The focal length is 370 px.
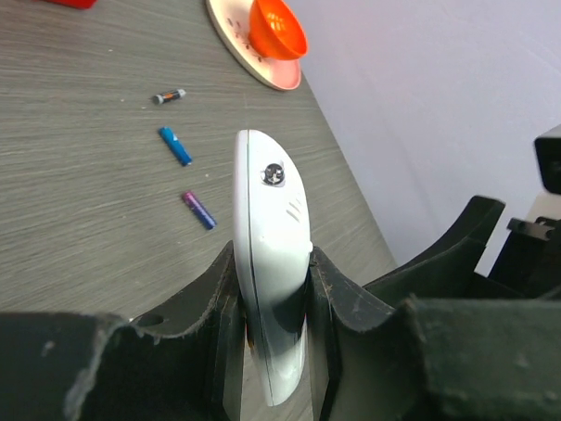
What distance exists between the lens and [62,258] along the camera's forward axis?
247 mm

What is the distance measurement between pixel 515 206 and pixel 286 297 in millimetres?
636

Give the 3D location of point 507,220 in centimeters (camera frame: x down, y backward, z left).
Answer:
(1.6, -60.3, -38.3)

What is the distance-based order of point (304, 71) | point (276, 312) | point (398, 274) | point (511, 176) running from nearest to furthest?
point (276, 312) < point (398, 274) < point (511, 176) < point (304, 71)

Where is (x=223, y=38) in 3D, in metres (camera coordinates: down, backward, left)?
(-0.241, -0.509, 0.079)

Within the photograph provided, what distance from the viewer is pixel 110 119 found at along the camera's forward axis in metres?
0.320

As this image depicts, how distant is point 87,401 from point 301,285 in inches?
2.84

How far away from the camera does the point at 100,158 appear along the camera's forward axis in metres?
0.299

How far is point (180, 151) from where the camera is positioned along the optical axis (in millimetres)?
359

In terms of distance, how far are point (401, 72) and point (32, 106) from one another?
564 mm

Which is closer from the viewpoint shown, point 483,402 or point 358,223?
point 483,402

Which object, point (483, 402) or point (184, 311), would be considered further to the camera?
point (184, 311)

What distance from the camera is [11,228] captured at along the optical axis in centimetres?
23.1

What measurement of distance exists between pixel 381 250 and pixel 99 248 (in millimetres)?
500

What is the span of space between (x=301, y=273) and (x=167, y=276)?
0.763 feet

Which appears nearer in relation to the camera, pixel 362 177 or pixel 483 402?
pixel 483 402

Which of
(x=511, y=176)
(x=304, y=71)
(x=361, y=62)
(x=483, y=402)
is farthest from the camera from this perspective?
(x=304, y=71)

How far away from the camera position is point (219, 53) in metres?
0.499

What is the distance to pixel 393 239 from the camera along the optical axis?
0.707 meters

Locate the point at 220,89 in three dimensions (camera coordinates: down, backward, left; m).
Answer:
(-0.155, -0.467, 0.077)

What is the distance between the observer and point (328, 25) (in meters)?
0.681

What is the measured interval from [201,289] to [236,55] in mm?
488

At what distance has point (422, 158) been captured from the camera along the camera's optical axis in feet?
2.132
